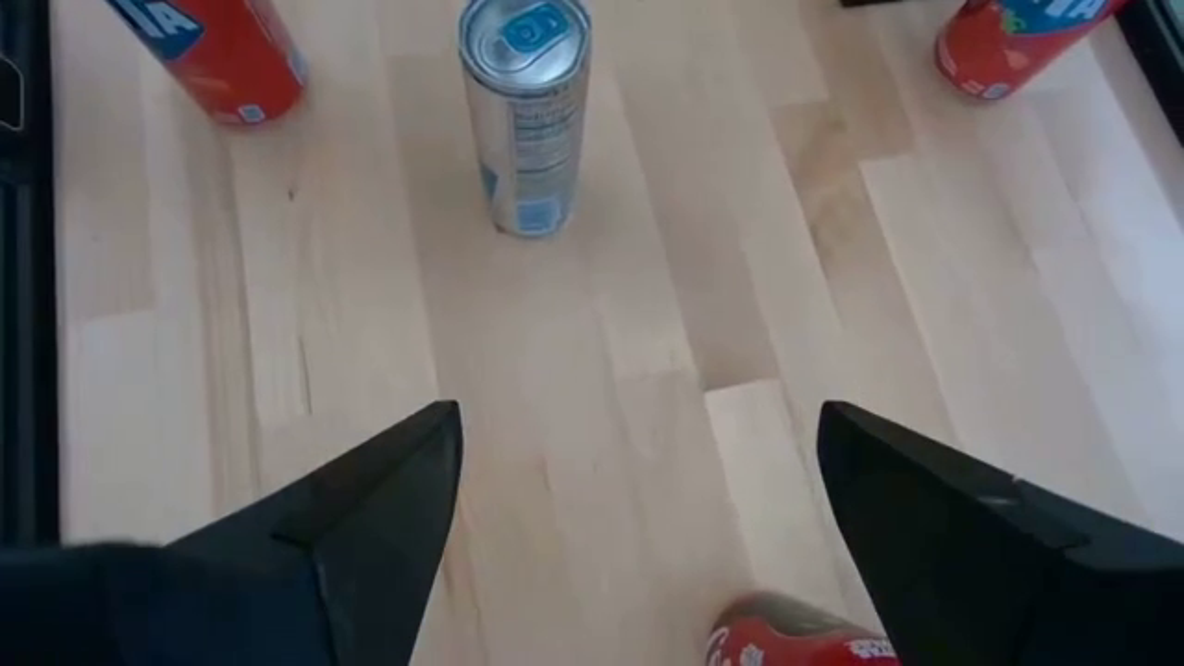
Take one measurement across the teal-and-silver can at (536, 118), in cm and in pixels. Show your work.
Real size ≈ 4.6 cm
Edge pixels: (472, 118), (581, 118)
Apparent size = 581 - 472 = 109 px
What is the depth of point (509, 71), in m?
0.226
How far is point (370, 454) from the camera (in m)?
0.082
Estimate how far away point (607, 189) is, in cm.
36.4
